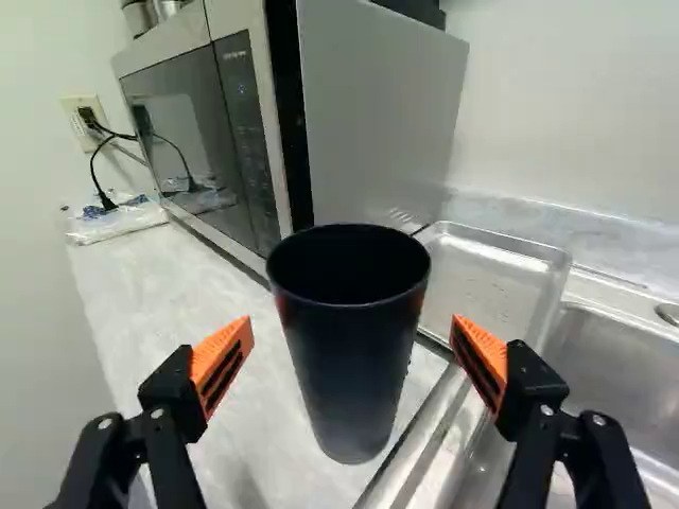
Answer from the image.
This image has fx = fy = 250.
1. When you look at this photo, can you tell me which of the two, the spot at [420, 428] or the spot at [551, 42], is positioned farther away from the camera that took it? Use a full sentence.
Measured from the camera, the farther of the spot at [420, 428] and the spot at [551, 42] is the spot at [551, 42].
2. quick q: the spot at [296, 56] farther from cam than the spot at [215, 259]? Answer yes or no.
No
3. The spot at [237, 138] — depth, in m? Round it. Use a full sentence.
Measured from the camera, the spot at [237, 138] is 0.25 metres away.
4. Between the spot at [534, 234] and the spot at [329, 151], which is at greater depth? Use a full sentence.
Seen from the camera, of the spot at [534, 234] and the spot at [329, 151] the further one is the spot at [534, 234].
